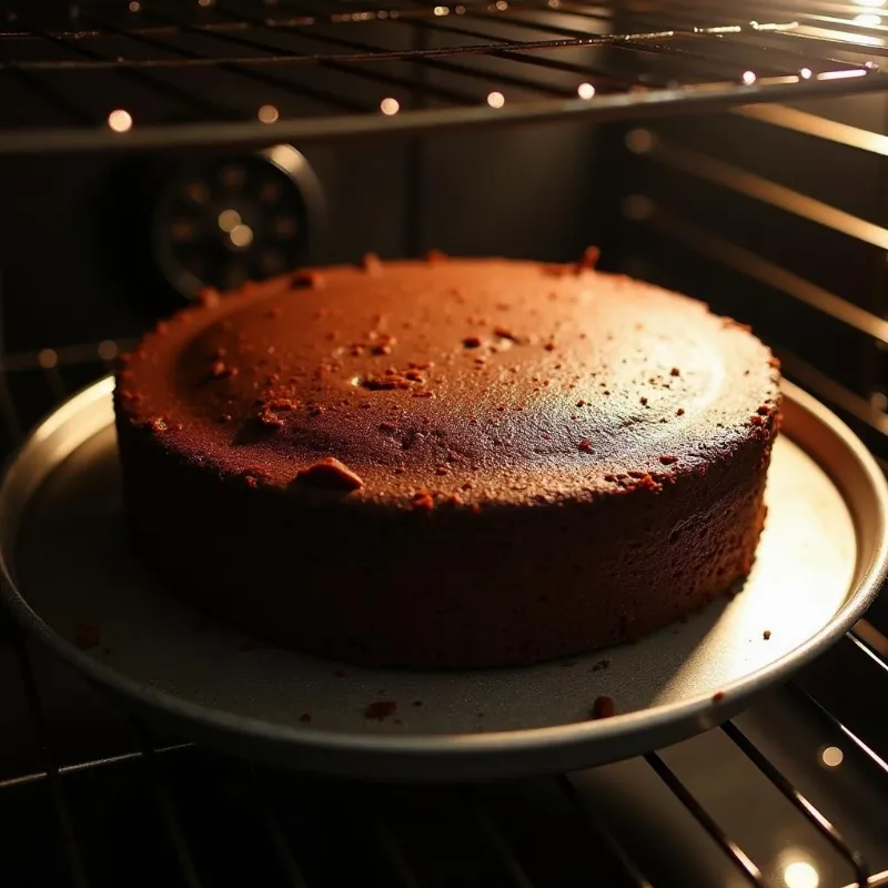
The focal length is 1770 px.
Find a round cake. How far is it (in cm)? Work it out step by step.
Position in the image: (447, 458)
Edge pixels: (123, 458), (767, 458)
Size in the image = 767 - 123 = 644 px
True size ≈ 22.4 cm
Distance from the camera = focal length × true size / size in the image = 1770 × 22.4 / 644 = 61.6 cm
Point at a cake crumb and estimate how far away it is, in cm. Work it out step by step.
Position in the image: (330, 475)
Edge pixels: (298, 472), (362, 480)
Size in the image = √((362 - 298)² + (480 - 472)²) = 64 px
True size ≈ 2.1 cm
Distance from the camera = focal length × true size / size in the image = 1770 × 2.1 / 64 = 58.1 cm
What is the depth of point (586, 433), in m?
0.610
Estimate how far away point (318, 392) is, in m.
0.634
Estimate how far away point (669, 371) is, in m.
0.656
